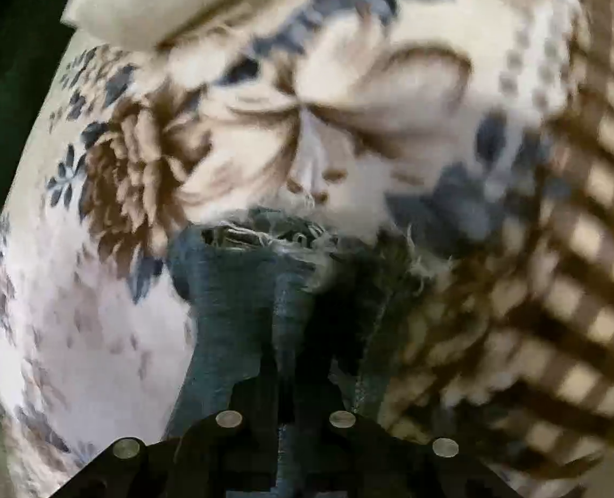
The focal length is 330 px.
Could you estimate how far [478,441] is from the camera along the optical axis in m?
0.081

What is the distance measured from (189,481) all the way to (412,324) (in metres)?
0.077

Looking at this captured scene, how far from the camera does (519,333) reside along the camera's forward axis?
0.082 metres

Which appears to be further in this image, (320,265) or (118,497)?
(320,265)

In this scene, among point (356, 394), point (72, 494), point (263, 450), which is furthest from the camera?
point (356, 394)

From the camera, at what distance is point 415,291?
0.323ft

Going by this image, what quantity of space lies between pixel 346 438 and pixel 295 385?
2.6cm

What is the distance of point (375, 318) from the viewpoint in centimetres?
10.0

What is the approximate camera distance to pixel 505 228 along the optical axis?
0.291 ft

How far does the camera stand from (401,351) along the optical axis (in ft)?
0.321

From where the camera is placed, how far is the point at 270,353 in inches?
3.87

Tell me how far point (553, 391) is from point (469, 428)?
3.0 cm

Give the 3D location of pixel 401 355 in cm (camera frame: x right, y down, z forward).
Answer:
(3.0, 3.3, 9.8)

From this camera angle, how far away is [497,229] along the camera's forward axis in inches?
3.54

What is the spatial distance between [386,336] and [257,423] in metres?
0.048

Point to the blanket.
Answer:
[232,134]

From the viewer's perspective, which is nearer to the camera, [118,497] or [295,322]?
[118,497]

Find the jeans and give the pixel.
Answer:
(264, 269)

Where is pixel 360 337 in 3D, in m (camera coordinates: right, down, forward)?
(0.017, 0.027, 0.100)
